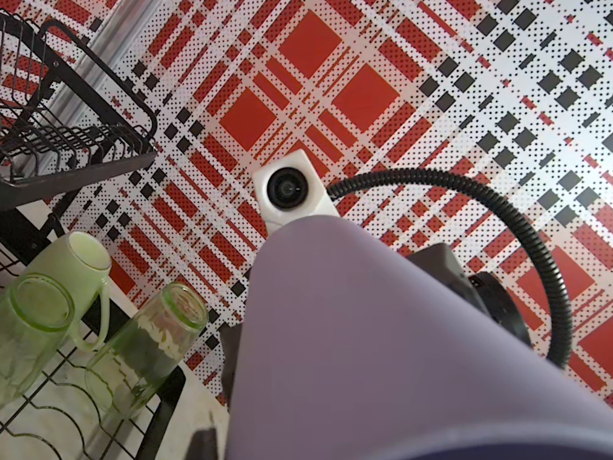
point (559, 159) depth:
64.2cm
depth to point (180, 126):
66.4cm
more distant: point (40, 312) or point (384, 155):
point (384, 155)
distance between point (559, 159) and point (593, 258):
13.9cm
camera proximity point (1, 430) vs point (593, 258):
point (1, 430)
